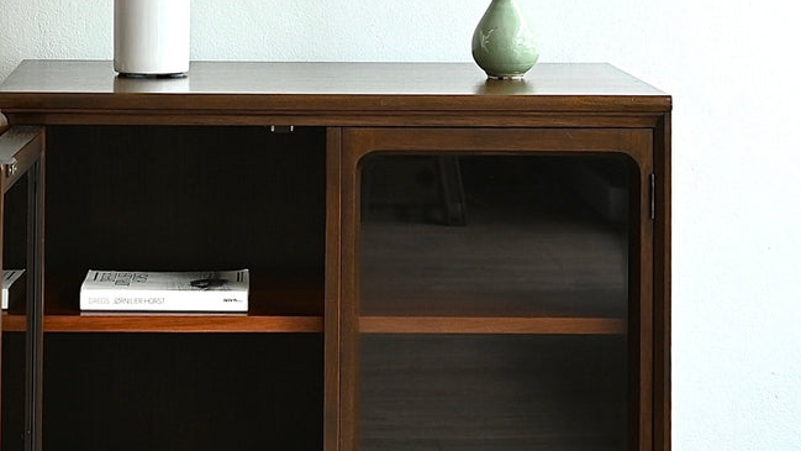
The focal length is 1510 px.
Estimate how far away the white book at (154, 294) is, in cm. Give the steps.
Endpoints: (79, 292), (249, 291)
Physical span ≈ 19.3 cm
Span in the image = √((249 - 79)² + (292 - 291)²) = 170 px
Depth = focal length × physical span / span in the image = 1510 × 19.3 / 170 = 171.4 cm
